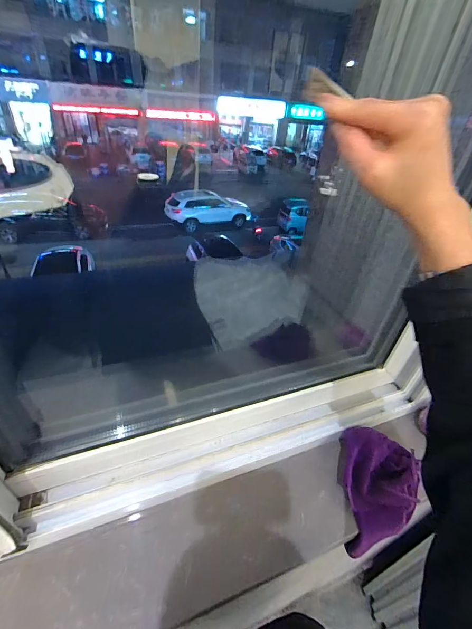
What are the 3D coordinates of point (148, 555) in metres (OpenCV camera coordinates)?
(-0.115, 0.317, 0.387)

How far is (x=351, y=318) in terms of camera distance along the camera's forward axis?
0.78 m

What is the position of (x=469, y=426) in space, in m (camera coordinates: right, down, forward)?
(0.184, 0.088, 0.232)

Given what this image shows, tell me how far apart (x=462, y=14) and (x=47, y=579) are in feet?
3.61

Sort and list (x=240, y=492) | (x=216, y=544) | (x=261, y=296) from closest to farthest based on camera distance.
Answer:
(x=216, y=544)
(x=240, y=492)
(x=261, y=296)

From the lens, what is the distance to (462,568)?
204 millimetres

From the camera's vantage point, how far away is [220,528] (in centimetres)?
42.3

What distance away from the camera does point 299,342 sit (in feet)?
2.31

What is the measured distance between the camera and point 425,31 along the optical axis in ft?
1.98

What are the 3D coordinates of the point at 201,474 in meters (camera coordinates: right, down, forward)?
(-0.054, 0.251, 0.461)

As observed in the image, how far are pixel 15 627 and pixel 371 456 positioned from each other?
1.632ft

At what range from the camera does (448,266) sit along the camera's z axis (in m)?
0.23

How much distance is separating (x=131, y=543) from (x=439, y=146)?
548mm

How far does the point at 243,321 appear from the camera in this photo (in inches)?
89.97

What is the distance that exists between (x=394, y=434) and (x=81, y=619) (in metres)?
0.55

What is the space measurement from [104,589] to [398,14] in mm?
1159

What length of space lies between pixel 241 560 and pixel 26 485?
1.003ft

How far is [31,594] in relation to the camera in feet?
1.17

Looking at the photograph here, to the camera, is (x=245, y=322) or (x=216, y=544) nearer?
(x=216, y=544)

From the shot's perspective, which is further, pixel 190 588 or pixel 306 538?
pixel 306 538

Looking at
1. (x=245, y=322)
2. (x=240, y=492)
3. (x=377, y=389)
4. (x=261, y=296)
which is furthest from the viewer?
(x=261, y=296)

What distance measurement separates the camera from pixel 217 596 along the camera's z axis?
1.200ft
